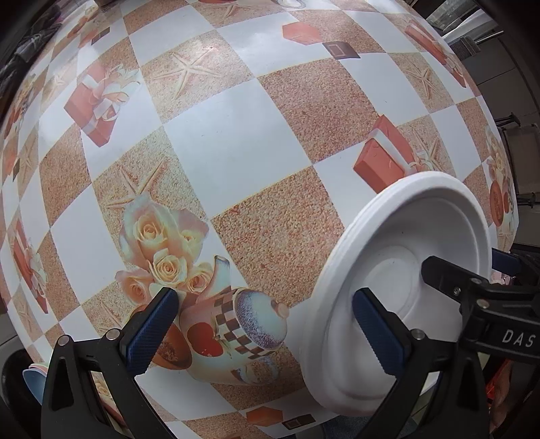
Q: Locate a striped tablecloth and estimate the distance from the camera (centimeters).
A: not in the image
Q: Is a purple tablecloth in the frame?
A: nope
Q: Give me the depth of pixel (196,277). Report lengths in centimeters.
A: ~12.2 centimetres
